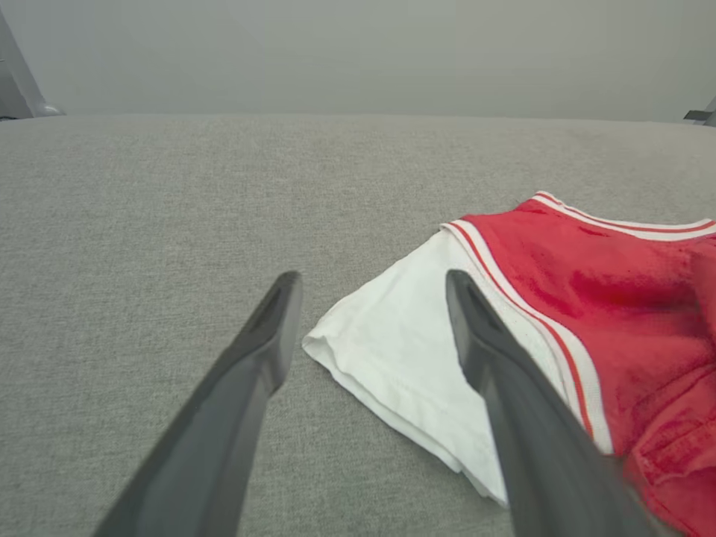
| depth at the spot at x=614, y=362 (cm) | 16.9 |
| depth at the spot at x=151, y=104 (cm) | 54.1 |
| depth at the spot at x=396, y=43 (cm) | 51.7 |
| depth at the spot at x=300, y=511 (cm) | 14.7 |
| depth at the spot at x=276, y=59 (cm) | 51.3 |
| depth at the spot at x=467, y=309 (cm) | 8.9 |
